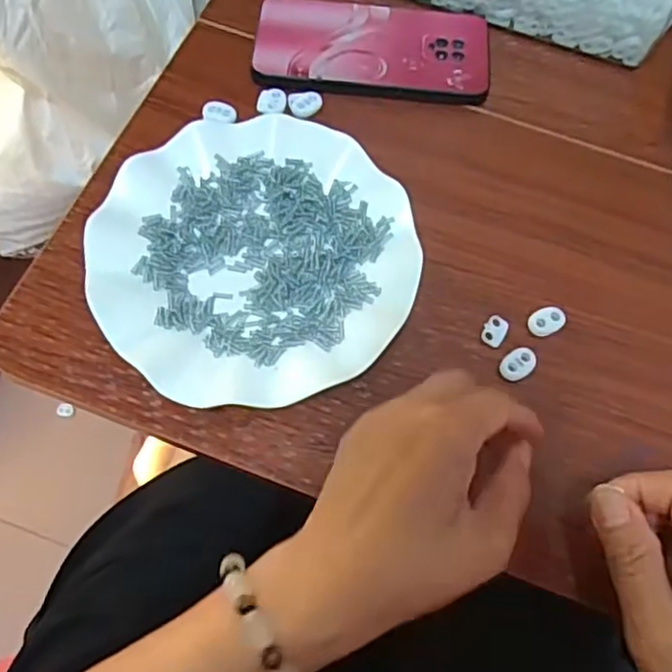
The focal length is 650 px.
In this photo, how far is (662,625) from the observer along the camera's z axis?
250mm

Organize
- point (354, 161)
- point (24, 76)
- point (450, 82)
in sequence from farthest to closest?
point (24, 76) > point (450, 82) > point (354, 161)

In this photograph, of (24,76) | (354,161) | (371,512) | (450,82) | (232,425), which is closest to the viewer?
(371,512)

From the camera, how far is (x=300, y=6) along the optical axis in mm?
466

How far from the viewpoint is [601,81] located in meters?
0.471

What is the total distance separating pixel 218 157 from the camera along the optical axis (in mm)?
403

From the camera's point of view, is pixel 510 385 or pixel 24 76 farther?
pixel 24 76

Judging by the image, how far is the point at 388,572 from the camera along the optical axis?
24.9 centimetres

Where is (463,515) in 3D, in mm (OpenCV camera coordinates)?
(51, 72, 260)

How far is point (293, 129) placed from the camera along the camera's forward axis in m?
0.409

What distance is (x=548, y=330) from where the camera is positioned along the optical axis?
38.1 cm

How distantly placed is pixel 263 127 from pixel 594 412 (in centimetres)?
26.4

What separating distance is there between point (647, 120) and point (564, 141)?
0.066 meters

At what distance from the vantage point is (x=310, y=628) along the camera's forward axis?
9.52 inches

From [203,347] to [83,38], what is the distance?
1.513 ft

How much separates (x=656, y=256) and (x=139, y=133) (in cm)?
34.0

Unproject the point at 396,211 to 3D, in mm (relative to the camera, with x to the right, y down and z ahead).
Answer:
(36, -75, 388)

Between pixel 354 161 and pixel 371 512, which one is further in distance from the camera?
pixel 354 161

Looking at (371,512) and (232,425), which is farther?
(232,425)

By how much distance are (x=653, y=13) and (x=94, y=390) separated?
43.6 centimetres

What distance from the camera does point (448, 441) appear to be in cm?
25.8

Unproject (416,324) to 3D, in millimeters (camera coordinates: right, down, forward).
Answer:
(49, -7, 389)

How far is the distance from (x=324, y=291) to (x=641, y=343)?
18.9 centimetres
